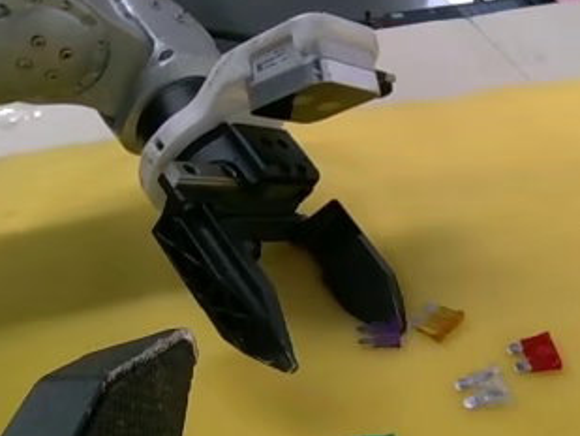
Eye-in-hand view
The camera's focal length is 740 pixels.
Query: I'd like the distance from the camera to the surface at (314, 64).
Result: 28.7 cm.
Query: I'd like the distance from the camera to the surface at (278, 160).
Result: 31.8 cm.
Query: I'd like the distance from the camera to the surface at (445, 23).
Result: 64.2 cm.
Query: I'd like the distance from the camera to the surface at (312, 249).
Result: 36.7 cm.
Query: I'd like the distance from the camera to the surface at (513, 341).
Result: 31.9 cm.
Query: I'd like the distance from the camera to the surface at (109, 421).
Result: 7.4 cm.
